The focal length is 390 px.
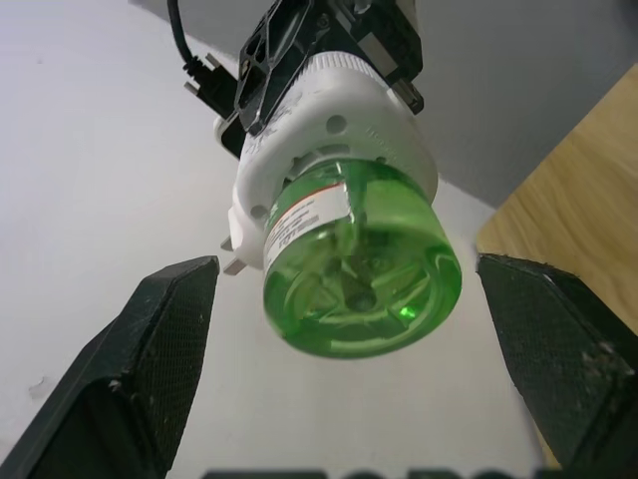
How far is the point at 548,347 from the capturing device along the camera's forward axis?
75mm

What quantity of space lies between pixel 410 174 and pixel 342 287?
45 millimetres

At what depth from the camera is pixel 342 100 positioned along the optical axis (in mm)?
106

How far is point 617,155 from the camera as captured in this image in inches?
16.22

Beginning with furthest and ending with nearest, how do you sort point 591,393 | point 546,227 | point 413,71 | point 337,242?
1. point 546,227
2. point 413,71
3. point 337,242
4. point 591,393

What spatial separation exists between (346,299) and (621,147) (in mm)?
455

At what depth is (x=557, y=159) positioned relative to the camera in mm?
511

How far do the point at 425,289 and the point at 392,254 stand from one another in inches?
0.60

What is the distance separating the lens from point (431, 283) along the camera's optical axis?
0.329 ft

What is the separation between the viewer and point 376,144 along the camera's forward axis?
114 mm

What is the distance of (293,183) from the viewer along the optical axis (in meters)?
0.110

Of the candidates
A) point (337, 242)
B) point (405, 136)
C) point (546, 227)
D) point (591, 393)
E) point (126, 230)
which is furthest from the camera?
point (546, 227)

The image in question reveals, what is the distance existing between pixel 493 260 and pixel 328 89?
0.062 metres

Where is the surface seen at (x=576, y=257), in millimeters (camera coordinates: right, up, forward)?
(264, -20, 401)

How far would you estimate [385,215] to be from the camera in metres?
0.091

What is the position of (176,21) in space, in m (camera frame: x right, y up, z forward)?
(-0.073, 0.110, 0.198)

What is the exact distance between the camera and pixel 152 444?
0.065 metres

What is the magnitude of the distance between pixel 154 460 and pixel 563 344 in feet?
0.245

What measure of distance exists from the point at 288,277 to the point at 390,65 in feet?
0.356

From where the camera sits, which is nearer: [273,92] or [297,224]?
[297,224]

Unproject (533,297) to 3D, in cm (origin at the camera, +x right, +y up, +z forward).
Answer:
(4.4, -1.2, 8.1)

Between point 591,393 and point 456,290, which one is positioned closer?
point 591,393

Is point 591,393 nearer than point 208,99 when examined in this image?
Yes
